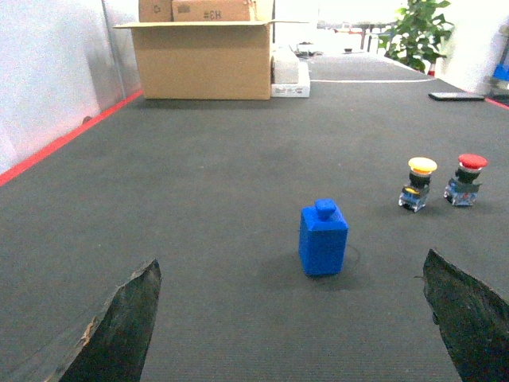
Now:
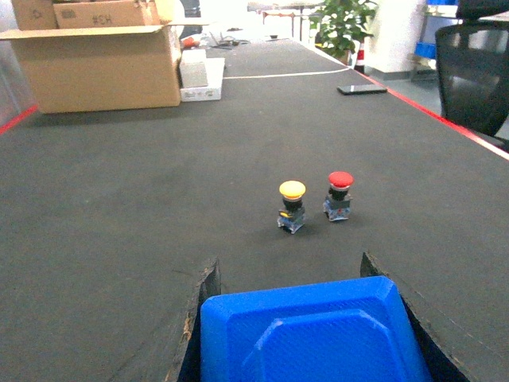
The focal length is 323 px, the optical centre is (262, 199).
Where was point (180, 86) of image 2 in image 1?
[272, 81]
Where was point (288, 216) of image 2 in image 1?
[415, 191]
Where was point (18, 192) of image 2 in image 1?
[138, 155]
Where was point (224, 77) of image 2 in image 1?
[308, 79]
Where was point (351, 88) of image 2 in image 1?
[444, 95]
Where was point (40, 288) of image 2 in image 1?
[176, 230]
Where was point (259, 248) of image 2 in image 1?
[382, 220]
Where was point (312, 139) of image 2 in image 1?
[411, 135]
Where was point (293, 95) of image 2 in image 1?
[381, 97]
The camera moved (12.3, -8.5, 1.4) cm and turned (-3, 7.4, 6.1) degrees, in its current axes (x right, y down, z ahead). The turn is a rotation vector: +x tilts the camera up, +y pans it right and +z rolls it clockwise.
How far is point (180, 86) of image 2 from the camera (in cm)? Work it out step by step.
Match in image 1: (272, 81)
Lens distortion: small
With the camera's turn undone = (272, 81) rotated by (3, -7.4, -6.1) degrees = (216, 62)
Parallax in x = 216 − 180 = 36 px
Pixels from centre = 216 − 262 = -46 px
Depth = (focal length × move right − pixels from centre × move ahead) / parallax = (323 × 12.3 − (-46) × 1.4) / 36 = (3972.9 − (-64.4)) / 36 = 4037.3 / 36 = 112.1 cm
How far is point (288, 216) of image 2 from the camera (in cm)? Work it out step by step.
Match in image 1: (415, 191)
Lens distortion: small
With the camera's turn undone = (415, 191) rotated by (3, -7.4, -6.1) degrees = (365, 162)
Parallax in x = 365 − 288 = 77 px
Pixels from centre = 365 − 262 = 103 px
Depth = (focal length × move right − pixels from centre × move ahead) / parallax = (323 × 12.3 − 103 × 1.4) / 77 = (3972.9 − 144.2) / 77 = 3828.7 / 77 = 49.7 cm
